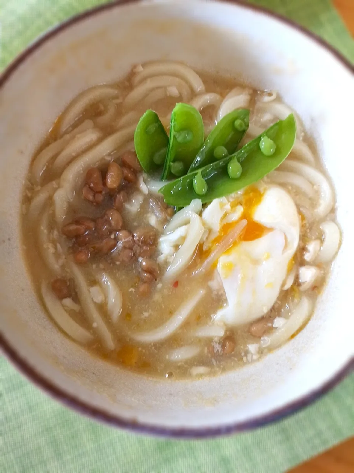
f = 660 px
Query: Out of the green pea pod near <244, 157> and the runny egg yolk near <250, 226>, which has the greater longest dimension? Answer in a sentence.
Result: In reality, between the green pea pod near <244, 157> and the runny egg yolk near <250, 226>, the bigger object is the green pea pod.
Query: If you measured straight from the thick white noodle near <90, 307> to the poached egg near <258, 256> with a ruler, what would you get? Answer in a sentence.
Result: The actual distance between the thick white noodle near <90, 307> and the poached egg near <258, 256> is close to 76 millimetres.
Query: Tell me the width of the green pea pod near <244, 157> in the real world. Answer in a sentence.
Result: The estimated width of the green pea pod near <244, 157> is 15 millimetres.
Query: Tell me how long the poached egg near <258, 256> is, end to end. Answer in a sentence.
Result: Physically, the poached egg near <258, 256> is about 62 millimetres in length.
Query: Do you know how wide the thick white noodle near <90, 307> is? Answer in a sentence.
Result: The real-world width of the thick white noodle near <90, 307> is close to 6 millimetres.
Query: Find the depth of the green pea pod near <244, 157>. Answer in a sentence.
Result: From the viewpoint of this photo, the green pea pod near <244, 157> is 288 millimetres away.
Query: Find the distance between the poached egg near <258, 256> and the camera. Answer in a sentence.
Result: The estimated depth of the poached egg near <258, 256> from the camera is 286 millimetres.
